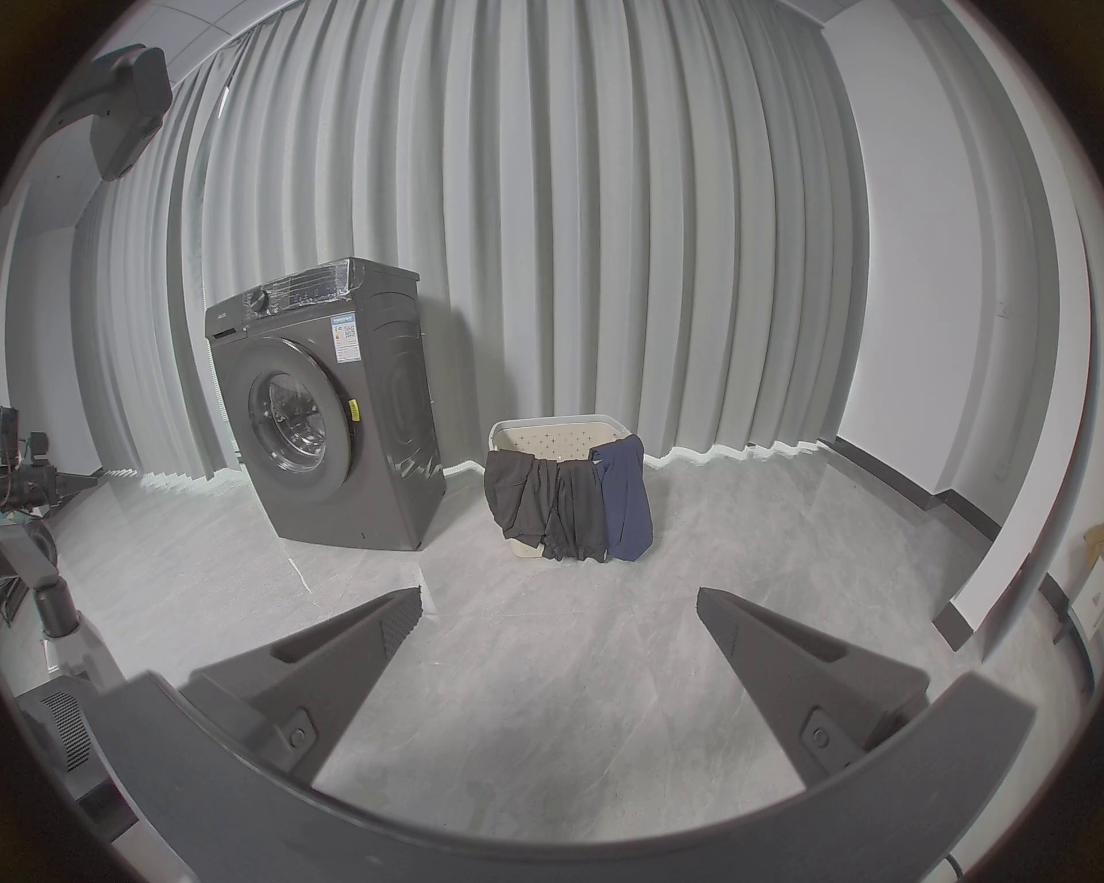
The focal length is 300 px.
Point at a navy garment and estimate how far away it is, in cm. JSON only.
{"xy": [618, 461], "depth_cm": 73.0}
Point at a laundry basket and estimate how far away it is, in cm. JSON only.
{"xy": [558, 440], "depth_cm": 98.2}
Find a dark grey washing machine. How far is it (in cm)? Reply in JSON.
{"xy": [319, 360], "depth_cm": 60.8}
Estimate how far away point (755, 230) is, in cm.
97.9
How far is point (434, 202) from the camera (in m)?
0.922
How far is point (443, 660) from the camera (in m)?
0.561
